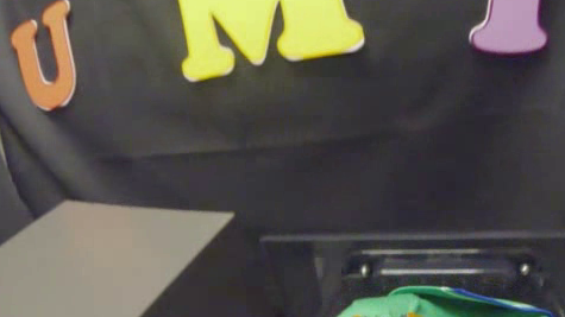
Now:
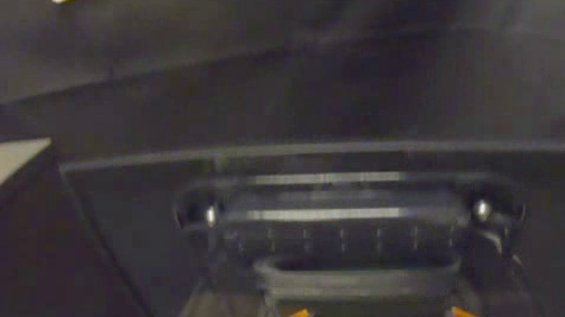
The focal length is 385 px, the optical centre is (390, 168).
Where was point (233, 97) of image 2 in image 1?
[346, 168]
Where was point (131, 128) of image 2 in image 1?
[255, 188]
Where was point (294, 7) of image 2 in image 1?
[395, 98]
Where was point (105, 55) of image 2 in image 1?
[232, 128]
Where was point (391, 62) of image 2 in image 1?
[475, 140]
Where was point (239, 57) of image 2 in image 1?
[351, 137]
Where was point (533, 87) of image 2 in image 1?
out of view
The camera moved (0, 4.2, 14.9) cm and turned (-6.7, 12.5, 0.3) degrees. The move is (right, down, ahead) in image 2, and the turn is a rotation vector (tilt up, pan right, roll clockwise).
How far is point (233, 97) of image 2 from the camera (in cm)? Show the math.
Match in image 1: (346, 168)
Lens distortion: too large to triangulate
Depth by eye ≈ 55.6 cm
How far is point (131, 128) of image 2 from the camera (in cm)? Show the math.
Match in image 1: (255, 188)
Lens distortion: too large to triangulate
Depth by eye ≈ 54.6 cm
